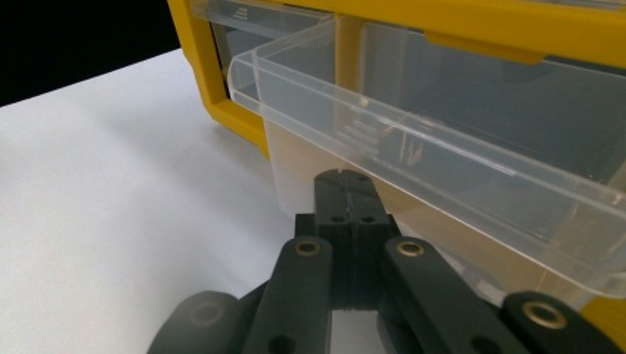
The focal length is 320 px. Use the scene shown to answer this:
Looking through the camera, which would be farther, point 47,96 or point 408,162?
point 47,96

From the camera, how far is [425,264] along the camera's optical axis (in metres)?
0.066

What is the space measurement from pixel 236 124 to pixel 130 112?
132mm

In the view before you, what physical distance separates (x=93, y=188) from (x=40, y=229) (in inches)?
1.54

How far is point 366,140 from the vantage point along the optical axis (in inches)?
3.24

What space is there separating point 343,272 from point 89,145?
270mm

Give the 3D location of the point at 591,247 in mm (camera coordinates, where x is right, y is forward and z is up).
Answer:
(48, 55, -12)

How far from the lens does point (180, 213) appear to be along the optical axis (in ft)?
0.661

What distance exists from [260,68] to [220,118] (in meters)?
0.173

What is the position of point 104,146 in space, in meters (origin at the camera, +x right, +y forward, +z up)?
(-0.170, 0.260, 0.024)

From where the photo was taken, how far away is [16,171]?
24.0cm

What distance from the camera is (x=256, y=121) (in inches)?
9.09

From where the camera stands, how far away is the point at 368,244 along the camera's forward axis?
7.9 centimetres

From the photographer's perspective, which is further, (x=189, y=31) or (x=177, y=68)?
(x=177, y=68)

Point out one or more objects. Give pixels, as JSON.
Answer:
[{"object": "clear drawer", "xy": [414, 140]}]

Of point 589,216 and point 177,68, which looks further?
point 177,68

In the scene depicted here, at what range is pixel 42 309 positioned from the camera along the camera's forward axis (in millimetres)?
157

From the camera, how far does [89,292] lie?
0.162 meters
